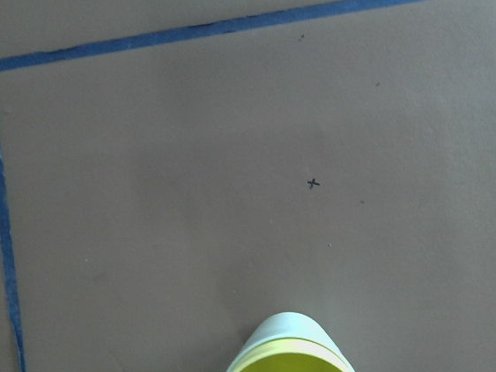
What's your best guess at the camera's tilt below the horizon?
84 deg.
